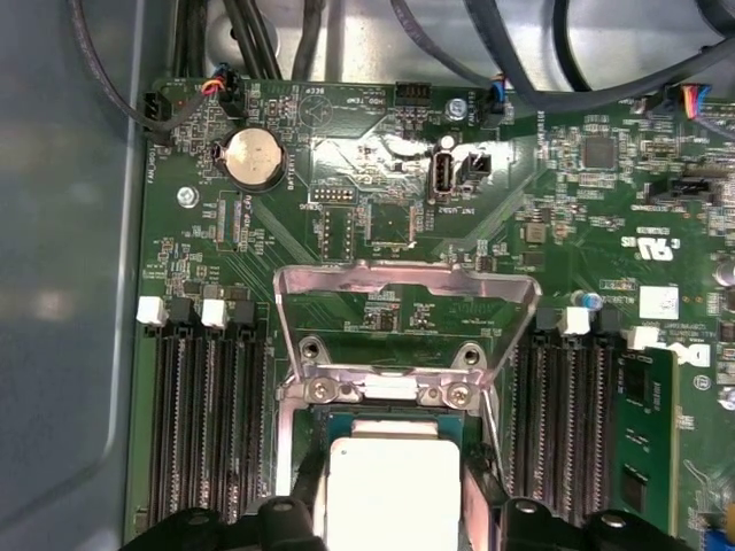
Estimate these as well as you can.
(1) How far away from the viewer does the board at (231, 264) sit?
[A] 0.16 m
[B] 0.29 m
[C] 0.09 m
Solution: A
(2) distance camera the point at (505, 243)
[A] 0.08 m
[B] 0.16 m
[C] 0.04 m
[D] 0.33 m
Solution: B
(3) How far is the point at (628, 39) from the board at (231, 264)?
[A] 0.18 m
[B] 0.09 m
[C] 0.26 m
[D] 0.13 m
Solution: A
(4) please estimate depth for the point at (693, 482)
[A] 0.29 m
[B] 0.16 m
Solution: B
